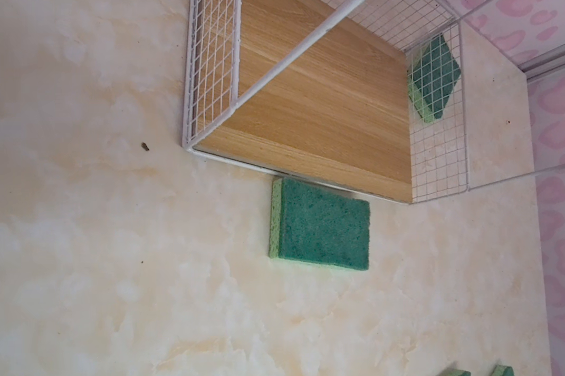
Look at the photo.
**How wide must the gripper open to fit around the green sponge at <318, 220>? Roughly is fine.**
roughly 7 centimetres

**What's the depth of the green sponge at <318, 220> in this frame? Roughly is fine.**
roughly 34 centimetres

